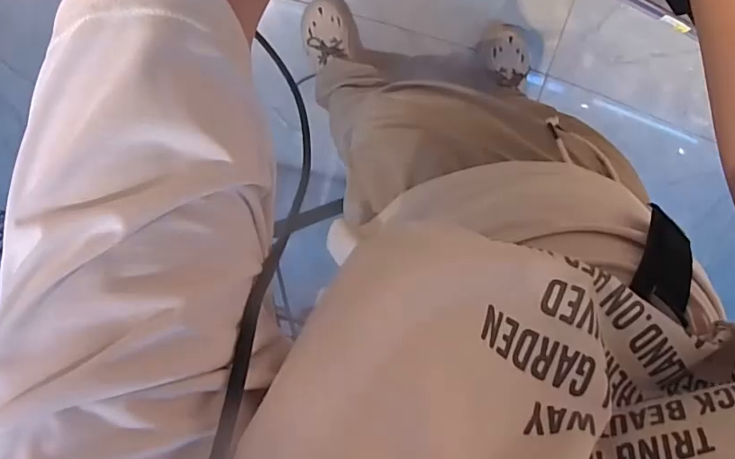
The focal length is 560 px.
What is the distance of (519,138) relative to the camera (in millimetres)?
524

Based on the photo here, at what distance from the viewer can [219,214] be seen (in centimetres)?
18.1

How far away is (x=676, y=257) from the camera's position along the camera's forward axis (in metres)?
0.347

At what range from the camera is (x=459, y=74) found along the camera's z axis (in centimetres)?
135.4

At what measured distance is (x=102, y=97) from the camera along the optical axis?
6.26 inches

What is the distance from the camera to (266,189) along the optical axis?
21.6 cm

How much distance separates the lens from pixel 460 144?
0.519 meters

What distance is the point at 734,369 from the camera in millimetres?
270

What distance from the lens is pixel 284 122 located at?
4.435ft
